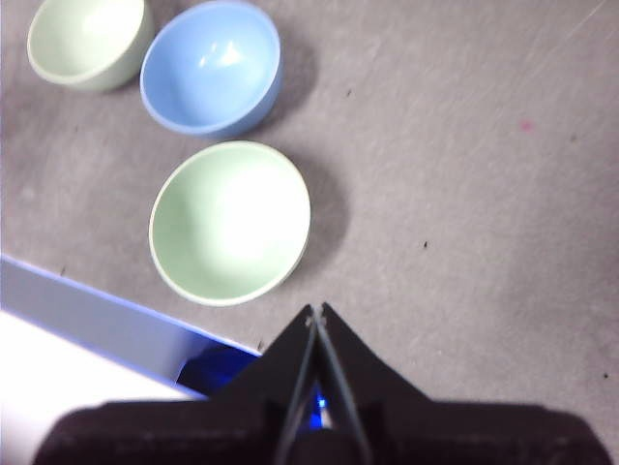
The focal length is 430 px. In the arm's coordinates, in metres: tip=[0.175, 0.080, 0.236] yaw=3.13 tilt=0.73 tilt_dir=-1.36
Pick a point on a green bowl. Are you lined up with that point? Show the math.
Green bowl: at (228, 230)
Going straight down, the gripper lands at: (370, 358)
Gap right in the image ≈ -0.128 m
Gap up in the image ≈ 0.116 m
Image right, in the arm's axes = (cos(yaw), sin(yaw)) = (cos(3.13), sin(3.13)) = (-1.000, 0.012)
Image up, in the arm's axes = (-sin(yaw), cos(yaw)) = (-0.012, -1.000)
Move = gap right × image right + gap up × image up = -0.128 × (-1.000, 0.012) + 0.116 × (-0.012, -1.000) = (0.127, -0.118) m
New position = tip + move = (0.175, 0.080) + (0.127, -0.118) = (0.302, -0.038) m
Length of the move = √(0.127² + (-0.118)²) = 0.173 m
Lined up (within 0.02 m)? 0.173 ≥ 0.02, so no
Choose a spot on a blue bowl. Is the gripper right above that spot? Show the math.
Blue bowl: at (211, 67)
Going straight down, the gripper lands at: (370, 358)
Gap right in the image ≈ -0.153 m
Gap up in the image ≈ 0.290 m
Image right, in the arm's axes = (cos(yaw), sin(yaw)) = (cos(3.13), sin(3.13)) = (-1.000, 0.012)
Image up, in the arm's axes = (-sin(yaw), cos(yaw)) = (-0.012, -1.000)
Move = gap right × image right + gap up × image up = -0.153 × (-1.000, 0.012) + 0.290 × (-0.012, -1.000) = (0.150, -0.292) m
New position = tip + move = (0.175, 0.080) + (0.150, -0.292) = (0.325, -0.212) m
Length of the move = √(0.150² + (-0.292)²) = 0.328 m
Lined up (within 0.02 m)? 0.328 ≥ 0.02, so no
